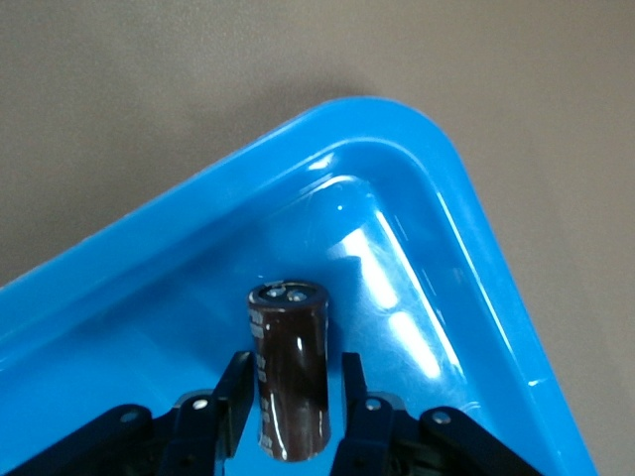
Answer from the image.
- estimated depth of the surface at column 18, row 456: 6.1 in
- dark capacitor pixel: column 290, row 370
